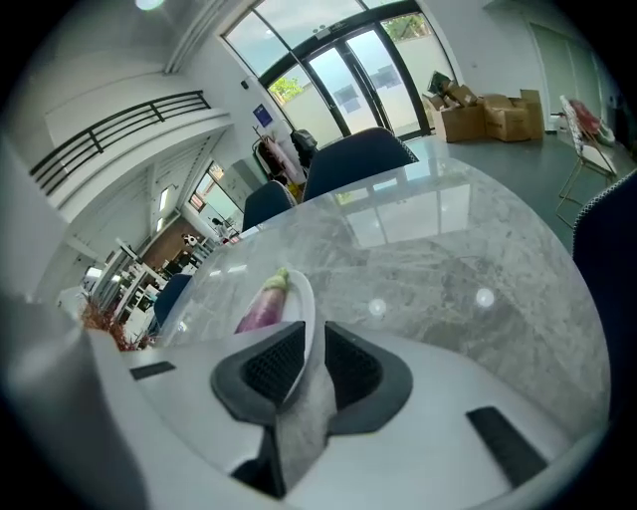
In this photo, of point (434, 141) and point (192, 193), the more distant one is point (192, 193).
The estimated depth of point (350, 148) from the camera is four hundred eight millimetres.
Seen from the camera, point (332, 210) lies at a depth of three hundred eight millimetres.
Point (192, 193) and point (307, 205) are six thousand six hundred thirty-seven millimetres apart.
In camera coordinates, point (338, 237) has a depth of two hundred thirty-five millimetres.
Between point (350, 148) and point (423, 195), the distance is three hundred twenty-two millimetres.
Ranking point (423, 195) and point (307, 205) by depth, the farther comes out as point (307, 205).
